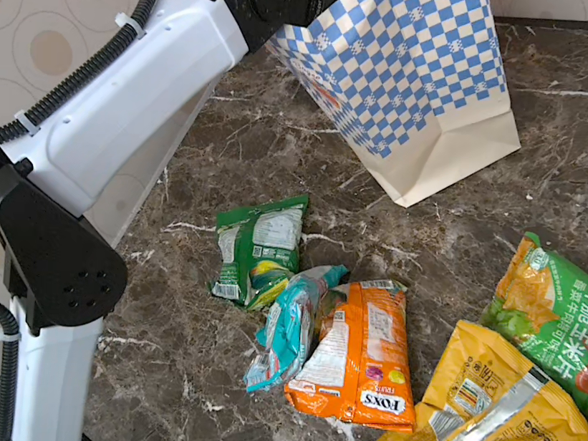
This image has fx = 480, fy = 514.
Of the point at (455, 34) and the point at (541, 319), the point at (455, 34) is higher.
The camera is 513 mm above the table.
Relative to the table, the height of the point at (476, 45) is 173 mm.
